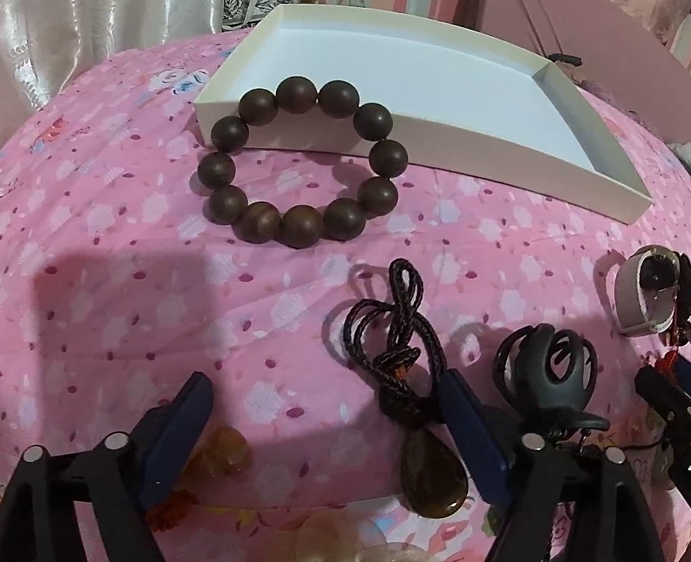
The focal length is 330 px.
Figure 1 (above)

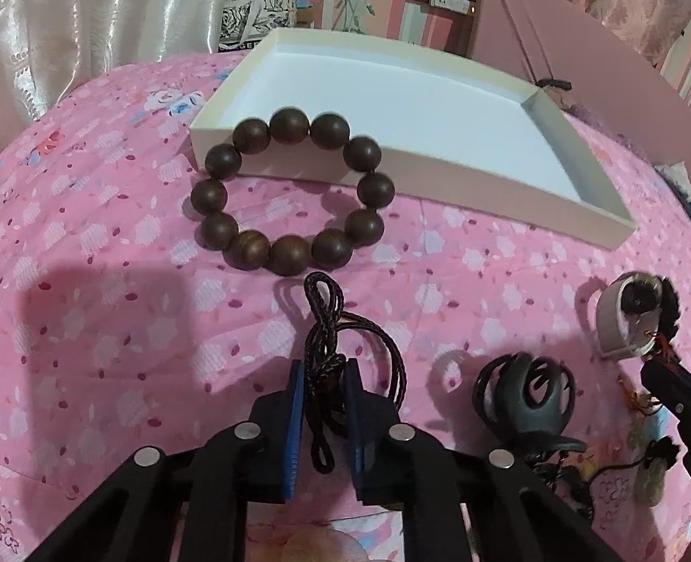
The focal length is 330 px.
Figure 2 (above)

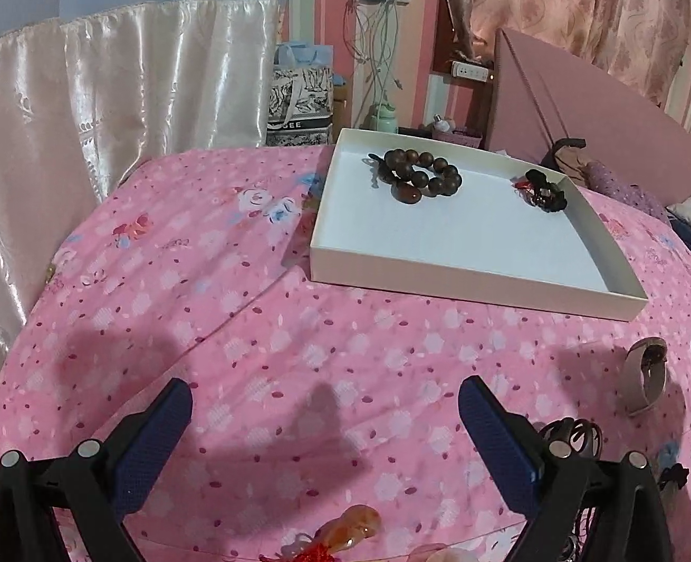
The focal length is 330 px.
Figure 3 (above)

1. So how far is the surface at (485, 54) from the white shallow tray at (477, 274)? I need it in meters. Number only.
1.245
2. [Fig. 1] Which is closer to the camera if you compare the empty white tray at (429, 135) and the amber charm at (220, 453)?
amber charm
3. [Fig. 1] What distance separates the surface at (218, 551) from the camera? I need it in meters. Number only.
0.083
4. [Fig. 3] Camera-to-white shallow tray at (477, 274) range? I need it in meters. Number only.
0.220
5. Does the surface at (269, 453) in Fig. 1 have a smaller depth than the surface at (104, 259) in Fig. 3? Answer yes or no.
yes
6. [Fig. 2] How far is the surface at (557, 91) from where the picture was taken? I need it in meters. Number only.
0.919
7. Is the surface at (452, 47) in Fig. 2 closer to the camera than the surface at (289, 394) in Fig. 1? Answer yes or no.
no
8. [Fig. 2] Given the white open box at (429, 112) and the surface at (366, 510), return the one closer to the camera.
surface at (366, 510)
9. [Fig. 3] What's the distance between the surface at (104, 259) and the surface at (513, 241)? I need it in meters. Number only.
0.399
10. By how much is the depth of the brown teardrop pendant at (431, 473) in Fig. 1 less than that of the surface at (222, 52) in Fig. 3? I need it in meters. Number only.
0.383
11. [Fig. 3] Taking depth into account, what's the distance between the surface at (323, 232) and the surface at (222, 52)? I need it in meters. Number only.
0.497
